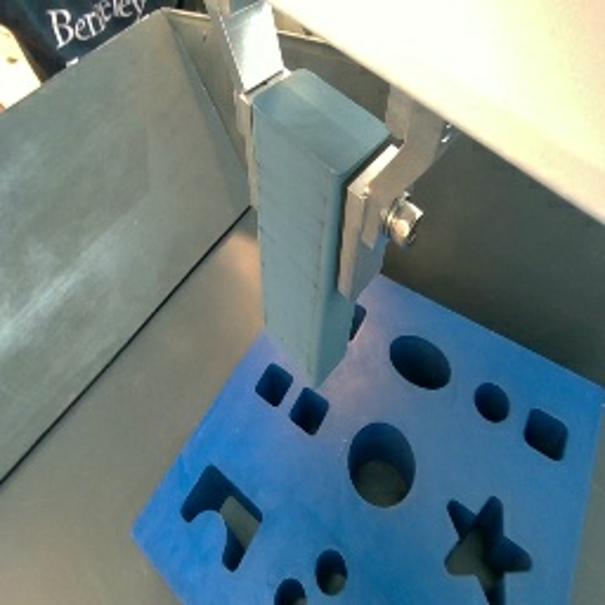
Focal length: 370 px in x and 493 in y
(1) the depth at the spot at [313, 249], in metres?
Solution: Seen from the camera, the spot at [313, 249] lies at a depth of 0.138 metres.
(2) Tell me the distance from the camera to the spot at [287, 454]. Answer in metres.
Solution: The estimated depth of the spot at [287, 454] from the camera is 0.252 metres.
(3) Which one is less deep in the scene, the spot at [128, 466] or the spot at [438, 483]?
Solution: Looking at the spot at [128, 466] and the spot at [438, 483], what sits nearer the lens is the spot at [438, 483].
(4) What distance separates the spot at [168, 185] from the camera, in metres?
Solution: Along the camera's viewing axis, the spot at [168, 185] is 0.424 metres out.
(5) Say the depth of the spot at [22, 152]. Answer in metres.
Solution: Along the camera's viewing axis, the spot at [22, 152] is 0.362 metres out.
(6) Say how far the spot at [438, 483] is from the spot at [128, 466]. Answer in metres.
Solution: The spot at [438, 483] and the spot at [128, 466] are 0.253 metres apart.
(7) Tell me the distance from the viewpoint to the spot at [187, 372]. Answer in metres.
Solution: Along the camera's viewing axis, the spot at [187, 372] is 0.360 metres out.
